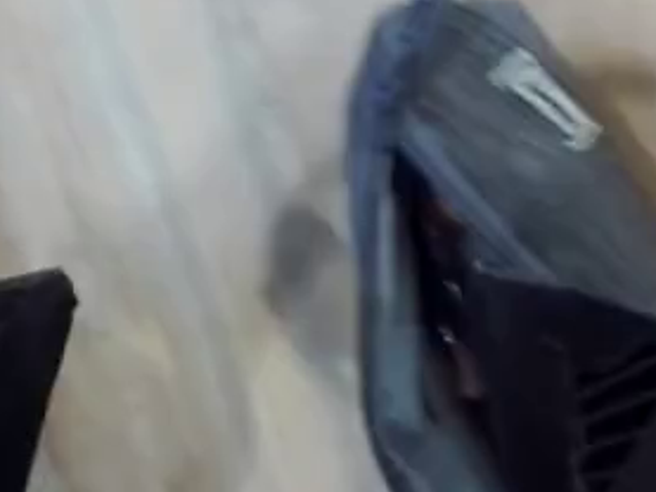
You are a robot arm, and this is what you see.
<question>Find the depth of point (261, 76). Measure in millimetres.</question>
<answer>362 millimeters</answer>
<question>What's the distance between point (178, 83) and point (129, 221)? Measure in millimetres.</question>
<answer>68 millimeters</answer>
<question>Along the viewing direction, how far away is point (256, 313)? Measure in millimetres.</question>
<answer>385 millimeters</answer>
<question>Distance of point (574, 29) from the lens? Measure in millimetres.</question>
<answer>325 millimeters</answer>
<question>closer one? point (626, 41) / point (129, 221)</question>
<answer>point (626, 41)</answer>
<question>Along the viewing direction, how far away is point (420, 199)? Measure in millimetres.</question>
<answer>276 millimeters</answer>
